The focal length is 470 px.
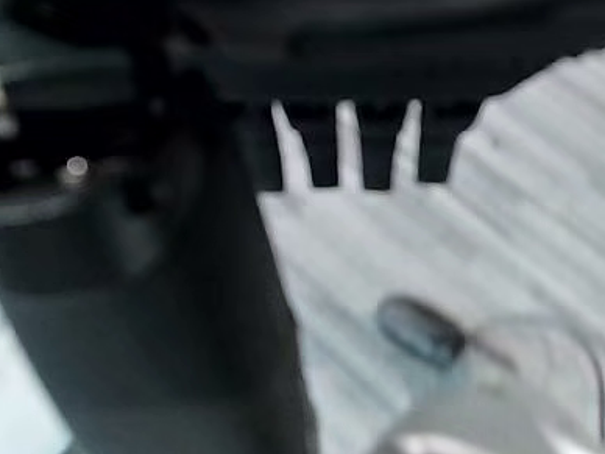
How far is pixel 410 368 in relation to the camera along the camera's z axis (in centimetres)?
62.4

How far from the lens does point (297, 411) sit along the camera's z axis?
96 mm

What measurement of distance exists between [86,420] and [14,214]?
35 mm

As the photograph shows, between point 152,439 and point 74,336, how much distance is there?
2.4cm

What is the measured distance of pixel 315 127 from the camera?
0.107 m

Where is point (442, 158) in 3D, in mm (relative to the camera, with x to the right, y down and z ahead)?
(38, -19, 122)

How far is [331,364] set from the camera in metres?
0.651

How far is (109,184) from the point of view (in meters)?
0.061

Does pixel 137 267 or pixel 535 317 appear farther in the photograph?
pixel 535 317

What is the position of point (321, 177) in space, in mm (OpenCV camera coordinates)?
(6, -14, 133)

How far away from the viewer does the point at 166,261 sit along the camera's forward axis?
6.6cm

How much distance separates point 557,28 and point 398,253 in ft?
1.997

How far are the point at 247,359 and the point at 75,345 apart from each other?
25 millimetres

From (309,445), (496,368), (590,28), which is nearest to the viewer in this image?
(590,28)

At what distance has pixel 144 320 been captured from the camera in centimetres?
6.9

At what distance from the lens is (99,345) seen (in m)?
0.070

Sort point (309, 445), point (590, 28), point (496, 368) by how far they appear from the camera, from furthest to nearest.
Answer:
point (496, 368) → point (309, 445) → point (590, 28)

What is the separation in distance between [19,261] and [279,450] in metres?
0.058

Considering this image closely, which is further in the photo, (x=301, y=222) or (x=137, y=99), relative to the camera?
(x=301, y=222)

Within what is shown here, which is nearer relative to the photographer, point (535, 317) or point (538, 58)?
point (538, 58)

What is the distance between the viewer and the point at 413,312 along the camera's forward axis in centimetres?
63.2

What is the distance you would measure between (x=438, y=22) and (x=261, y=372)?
0.063 metres

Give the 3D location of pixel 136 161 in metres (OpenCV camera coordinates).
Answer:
(-0.020, -0.008, 0.063)
